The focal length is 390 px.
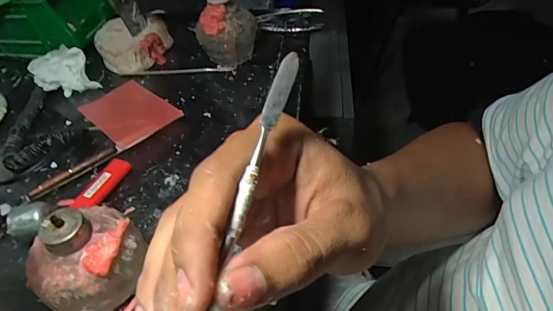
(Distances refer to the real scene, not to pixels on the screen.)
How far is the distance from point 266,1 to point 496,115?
1.488 feet

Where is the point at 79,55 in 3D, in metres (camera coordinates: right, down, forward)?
(-0.244, -0.123, 0.483)

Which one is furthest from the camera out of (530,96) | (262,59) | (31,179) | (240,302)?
(262,59)

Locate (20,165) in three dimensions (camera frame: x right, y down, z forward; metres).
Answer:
(-0.256, 0.010, 0.390)

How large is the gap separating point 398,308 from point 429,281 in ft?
0.112

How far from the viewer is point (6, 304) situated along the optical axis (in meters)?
0.300

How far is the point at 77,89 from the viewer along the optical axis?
0.476m

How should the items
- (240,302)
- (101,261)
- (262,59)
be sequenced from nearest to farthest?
(240,302) → (101,261) → (262,59)

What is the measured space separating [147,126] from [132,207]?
101 millimetres

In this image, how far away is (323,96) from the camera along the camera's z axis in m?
0.671

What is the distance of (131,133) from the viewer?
1.333 feet

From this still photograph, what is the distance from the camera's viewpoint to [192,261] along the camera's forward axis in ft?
0.428

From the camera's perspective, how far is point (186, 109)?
443mm

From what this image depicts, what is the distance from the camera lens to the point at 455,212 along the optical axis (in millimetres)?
312

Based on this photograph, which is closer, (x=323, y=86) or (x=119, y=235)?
(x=119, y=235)

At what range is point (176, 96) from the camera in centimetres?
46.1

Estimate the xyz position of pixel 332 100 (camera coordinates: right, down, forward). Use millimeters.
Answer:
(97, -95, 677)

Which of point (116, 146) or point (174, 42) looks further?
point (174, 42)

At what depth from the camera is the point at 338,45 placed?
807 millimetres

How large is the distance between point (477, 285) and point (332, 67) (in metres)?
0.547

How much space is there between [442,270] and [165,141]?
29.1cm

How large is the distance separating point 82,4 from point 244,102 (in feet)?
0.995

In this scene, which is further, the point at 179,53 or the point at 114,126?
the point at 179,53
